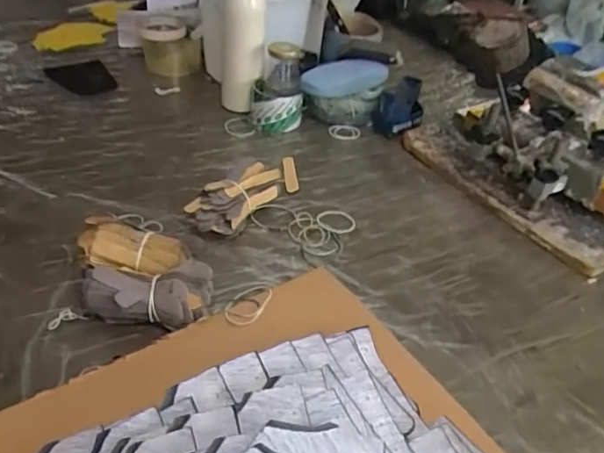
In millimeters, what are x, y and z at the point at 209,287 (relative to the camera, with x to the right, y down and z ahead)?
(-90, 59, 517)

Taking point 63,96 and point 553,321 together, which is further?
point 63,96

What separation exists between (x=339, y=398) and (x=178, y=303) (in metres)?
0.17

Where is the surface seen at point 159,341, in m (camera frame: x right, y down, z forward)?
(-0.132, 0.107, 0.490)

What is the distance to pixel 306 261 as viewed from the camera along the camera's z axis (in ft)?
2.00

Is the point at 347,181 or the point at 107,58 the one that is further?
the point at 107,58

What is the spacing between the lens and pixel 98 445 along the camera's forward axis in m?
0.36

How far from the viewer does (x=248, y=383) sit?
1.401ft

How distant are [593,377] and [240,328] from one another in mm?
340

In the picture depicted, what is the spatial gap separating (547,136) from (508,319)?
27.7 centimetres

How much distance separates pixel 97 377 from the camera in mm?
454

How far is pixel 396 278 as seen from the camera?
0.60 metres

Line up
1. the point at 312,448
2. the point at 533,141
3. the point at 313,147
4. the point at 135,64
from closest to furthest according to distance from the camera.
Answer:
the point at 312,448, the point at 533,141, the point at 313,147, the point at 135,64

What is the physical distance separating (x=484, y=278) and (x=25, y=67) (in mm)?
818

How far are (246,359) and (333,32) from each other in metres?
0.68

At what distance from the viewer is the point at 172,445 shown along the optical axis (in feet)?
1.18

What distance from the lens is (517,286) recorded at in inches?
24.16

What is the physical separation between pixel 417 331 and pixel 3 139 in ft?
2.02

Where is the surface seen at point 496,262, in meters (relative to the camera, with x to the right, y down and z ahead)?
(0.231, 0.043, 0.642)

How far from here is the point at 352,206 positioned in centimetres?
70.8

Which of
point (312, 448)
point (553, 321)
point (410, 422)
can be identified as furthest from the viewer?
point (553, 321)

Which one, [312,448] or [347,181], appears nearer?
[312,448]

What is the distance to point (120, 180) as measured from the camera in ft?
2.30
